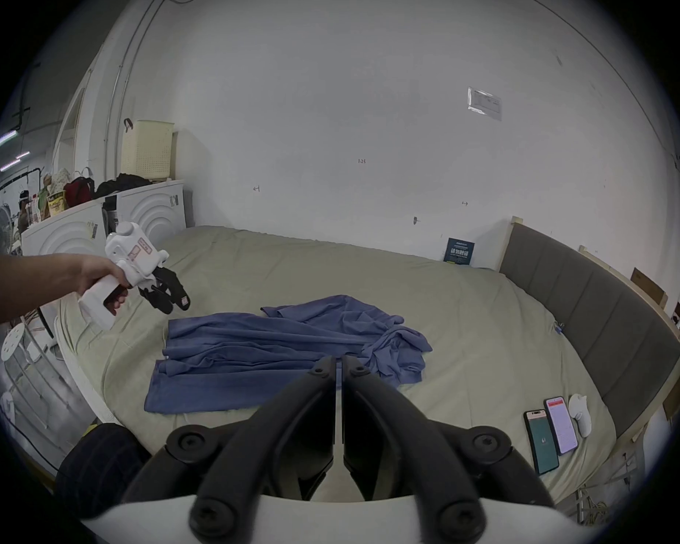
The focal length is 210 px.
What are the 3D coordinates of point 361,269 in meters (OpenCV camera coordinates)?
(0.087, -0.011, 0.852)

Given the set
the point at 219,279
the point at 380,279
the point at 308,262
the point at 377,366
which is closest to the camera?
the point at 377,366

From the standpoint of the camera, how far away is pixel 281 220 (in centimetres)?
124.5

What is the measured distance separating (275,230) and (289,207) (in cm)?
18.4

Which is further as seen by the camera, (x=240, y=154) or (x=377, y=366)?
(x=240, y=154)

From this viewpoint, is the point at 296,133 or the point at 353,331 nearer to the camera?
the point at 353,331

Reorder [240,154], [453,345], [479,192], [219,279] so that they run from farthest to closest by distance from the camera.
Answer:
[240,154], [479,192], [219,279], [453,345]

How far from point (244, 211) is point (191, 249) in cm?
52.4

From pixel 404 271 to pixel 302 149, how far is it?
874mm

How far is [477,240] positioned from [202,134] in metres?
1.993

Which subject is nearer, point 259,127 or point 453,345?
point 453,345

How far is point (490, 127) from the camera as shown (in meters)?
0.781

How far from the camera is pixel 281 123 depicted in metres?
1.002

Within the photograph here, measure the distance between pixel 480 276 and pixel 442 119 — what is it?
85.7 centimetres

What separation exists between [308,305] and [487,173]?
46.21 inches

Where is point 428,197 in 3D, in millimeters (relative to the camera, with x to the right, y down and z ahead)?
(486, -410, 1037)

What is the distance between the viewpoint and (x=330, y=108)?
92.7cm

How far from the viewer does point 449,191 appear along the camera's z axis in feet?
3.272

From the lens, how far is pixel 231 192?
1232 mm

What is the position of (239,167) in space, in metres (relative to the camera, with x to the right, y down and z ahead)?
(-0.659, -0.682, 1.155)

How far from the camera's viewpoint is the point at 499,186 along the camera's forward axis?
90.8cm

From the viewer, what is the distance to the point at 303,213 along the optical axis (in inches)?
47.43

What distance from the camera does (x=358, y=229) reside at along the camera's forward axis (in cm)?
118.3
